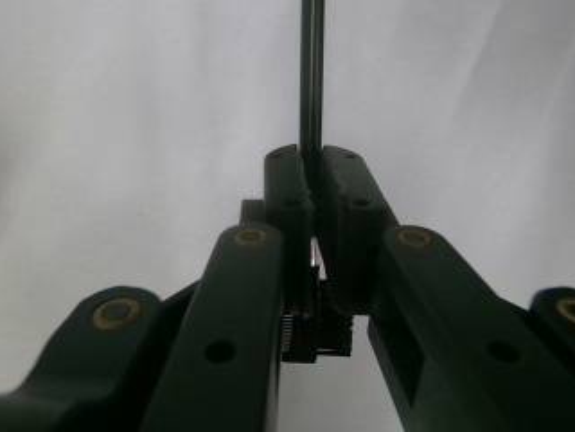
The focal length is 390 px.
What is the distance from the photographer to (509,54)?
0.182 meters

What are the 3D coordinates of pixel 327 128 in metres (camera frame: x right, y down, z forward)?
(0.017, -0.038, 0.170)

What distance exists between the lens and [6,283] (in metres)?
0.152

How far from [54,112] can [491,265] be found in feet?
0.664

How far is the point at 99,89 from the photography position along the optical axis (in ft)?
0.508

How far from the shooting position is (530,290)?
0.623 ft

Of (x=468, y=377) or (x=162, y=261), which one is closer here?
(x=468, y=377)

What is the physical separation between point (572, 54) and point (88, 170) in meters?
0.227

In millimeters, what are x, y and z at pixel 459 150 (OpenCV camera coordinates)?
(79, -30, 180)

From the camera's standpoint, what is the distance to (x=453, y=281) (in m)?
0.069

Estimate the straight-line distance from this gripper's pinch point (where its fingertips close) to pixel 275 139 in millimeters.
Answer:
66

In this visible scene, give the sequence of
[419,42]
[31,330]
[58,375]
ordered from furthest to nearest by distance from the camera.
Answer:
[419,42], [31,330], [58,375]

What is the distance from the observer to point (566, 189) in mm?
190

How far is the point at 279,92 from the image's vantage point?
166 mm

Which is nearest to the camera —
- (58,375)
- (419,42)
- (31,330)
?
(58,375)

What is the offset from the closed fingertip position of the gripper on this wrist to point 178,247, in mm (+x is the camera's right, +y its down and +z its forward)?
(-50, 18, 54)

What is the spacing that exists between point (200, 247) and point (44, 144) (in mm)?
73

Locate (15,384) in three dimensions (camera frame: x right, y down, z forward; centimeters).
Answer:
(-10.8, 6.7, 15.4)

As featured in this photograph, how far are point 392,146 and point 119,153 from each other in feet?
0.382

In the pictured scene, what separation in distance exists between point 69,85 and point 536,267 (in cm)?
22.5

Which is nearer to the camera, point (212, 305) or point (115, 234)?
point (212, 305)

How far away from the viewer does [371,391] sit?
0.178 metres

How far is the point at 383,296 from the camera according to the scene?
0.085 metres

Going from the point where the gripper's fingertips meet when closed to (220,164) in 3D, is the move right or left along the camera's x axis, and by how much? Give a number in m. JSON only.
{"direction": "left", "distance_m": 0.033}

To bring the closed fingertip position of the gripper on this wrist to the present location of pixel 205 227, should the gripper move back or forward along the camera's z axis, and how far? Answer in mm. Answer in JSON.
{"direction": "forward", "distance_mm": 56}

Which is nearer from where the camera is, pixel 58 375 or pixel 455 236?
pixel 58 375
